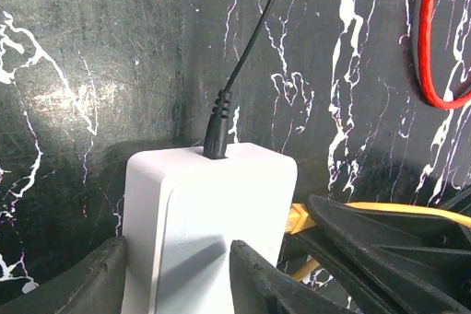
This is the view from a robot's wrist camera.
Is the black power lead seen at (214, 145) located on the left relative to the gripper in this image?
nope
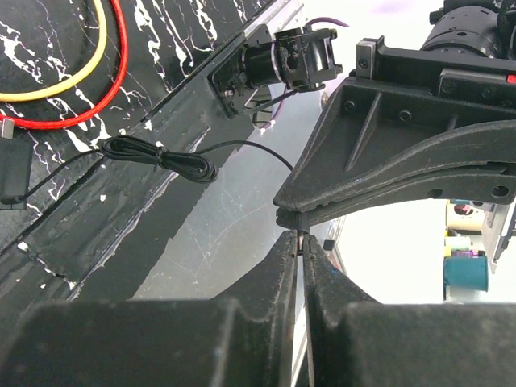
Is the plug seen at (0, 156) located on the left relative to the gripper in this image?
yep
